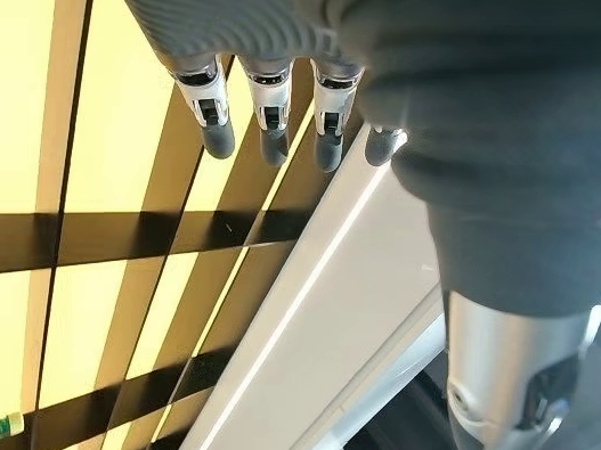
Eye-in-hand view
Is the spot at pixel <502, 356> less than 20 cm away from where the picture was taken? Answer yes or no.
Yes
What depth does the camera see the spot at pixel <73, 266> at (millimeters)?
589 mm
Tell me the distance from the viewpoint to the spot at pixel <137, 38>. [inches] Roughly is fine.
22 in
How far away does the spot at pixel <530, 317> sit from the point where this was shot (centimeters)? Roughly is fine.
7 cm
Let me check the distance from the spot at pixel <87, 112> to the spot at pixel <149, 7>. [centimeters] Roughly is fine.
59 cm
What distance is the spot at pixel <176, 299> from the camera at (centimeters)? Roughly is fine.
101 cm
